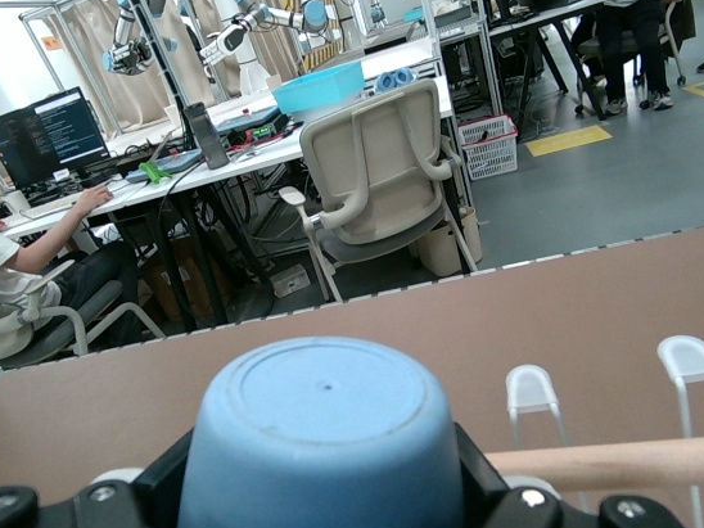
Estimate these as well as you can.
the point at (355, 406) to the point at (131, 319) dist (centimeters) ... 221
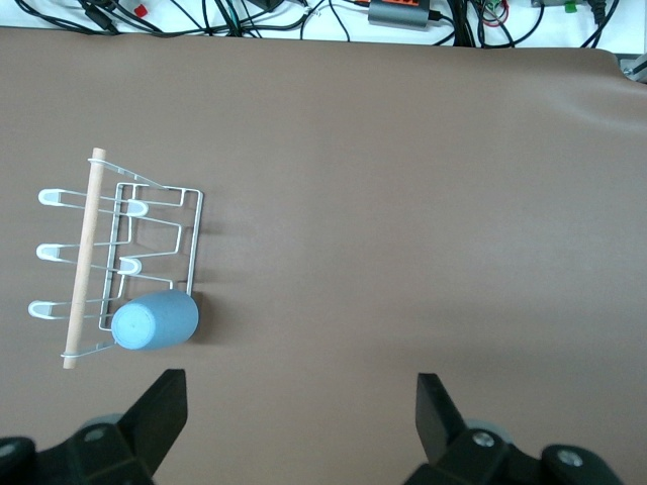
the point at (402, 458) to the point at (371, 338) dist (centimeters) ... 18
